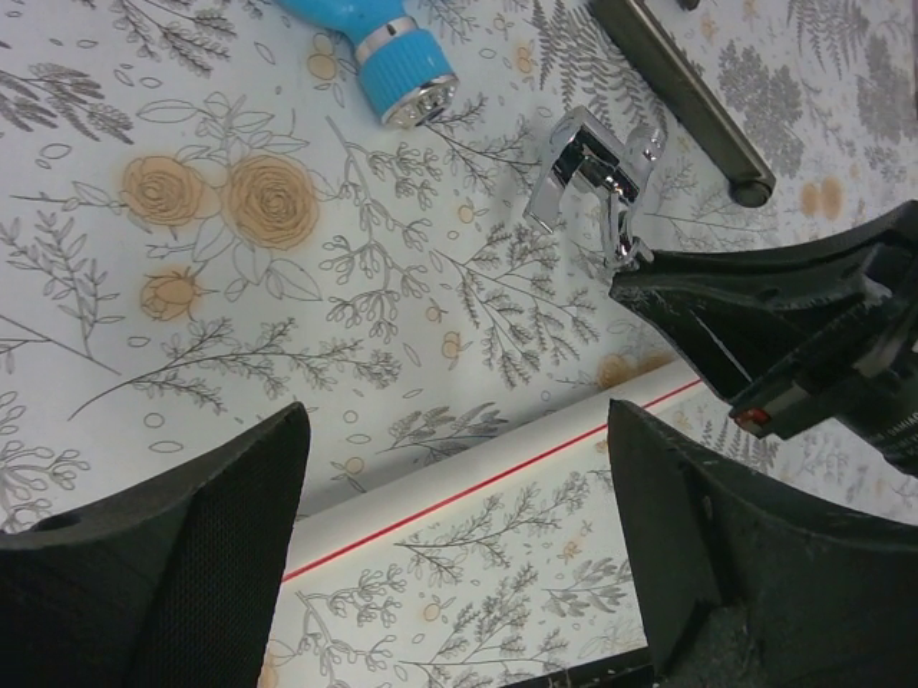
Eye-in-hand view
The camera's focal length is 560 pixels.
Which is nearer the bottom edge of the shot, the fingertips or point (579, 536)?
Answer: Point (579, 536) is closer to the bottom edge than the fingertips.
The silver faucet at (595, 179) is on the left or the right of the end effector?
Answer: For the silver faucet at (595, 179), it's right.
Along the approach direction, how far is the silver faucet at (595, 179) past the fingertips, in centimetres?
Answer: Approximately 15.0 centimetres.
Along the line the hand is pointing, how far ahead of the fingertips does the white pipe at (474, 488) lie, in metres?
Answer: I'd say 0.037 metres.
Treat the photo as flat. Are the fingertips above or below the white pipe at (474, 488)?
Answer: In the photo, the fingertips are above the white pipe at (474, 488).
